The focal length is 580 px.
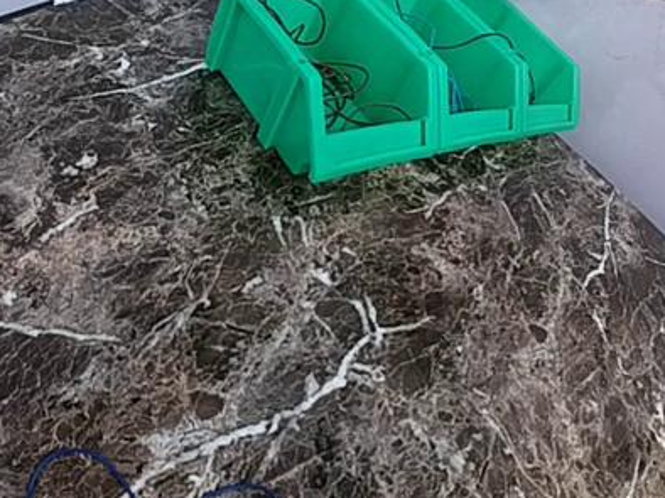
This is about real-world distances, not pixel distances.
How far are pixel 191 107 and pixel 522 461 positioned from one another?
1.078ft

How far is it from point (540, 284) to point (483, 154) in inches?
5.55

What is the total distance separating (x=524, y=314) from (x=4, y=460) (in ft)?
1.14

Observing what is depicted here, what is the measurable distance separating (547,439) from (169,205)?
11.11 inches

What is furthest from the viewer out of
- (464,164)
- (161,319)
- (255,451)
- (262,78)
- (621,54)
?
(621,54)

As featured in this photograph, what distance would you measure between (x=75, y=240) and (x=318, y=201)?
0.16 meters

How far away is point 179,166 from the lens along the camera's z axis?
36.3cm

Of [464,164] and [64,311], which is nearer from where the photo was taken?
[64,311]

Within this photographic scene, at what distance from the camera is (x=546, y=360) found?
15.26 inches

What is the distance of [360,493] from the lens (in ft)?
0.91

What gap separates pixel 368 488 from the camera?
0.923 ft

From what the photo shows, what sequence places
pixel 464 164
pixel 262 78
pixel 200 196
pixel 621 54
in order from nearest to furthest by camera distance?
pixel 200 196 < pixel 262 78 < pixel 464 164 < pixel 621 54

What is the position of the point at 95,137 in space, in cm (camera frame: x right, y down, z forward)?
(-15.3, -7.3, 35.1)

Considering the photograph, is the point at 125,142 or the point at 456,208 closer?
the point at 125,142

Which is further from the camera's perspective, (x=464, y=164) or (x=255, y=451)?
(x=464, y=164)

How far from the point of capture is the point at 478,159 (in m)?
0.51

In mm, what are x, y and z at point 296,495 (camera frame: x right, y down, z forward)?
(-17, 120, 265)

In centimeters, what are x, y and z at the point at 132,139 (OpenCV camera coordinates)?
(-13.1, -7.3, 36.3)

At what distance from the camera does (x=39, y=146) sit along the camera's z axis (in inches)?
12.96

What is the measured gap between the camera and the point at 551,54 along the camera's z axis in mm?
571

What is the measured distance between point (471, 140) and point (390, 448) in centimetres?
26.1

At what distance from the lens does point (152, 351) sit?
11.07 inches

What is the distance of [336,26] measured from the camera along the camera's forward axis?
0.46 m
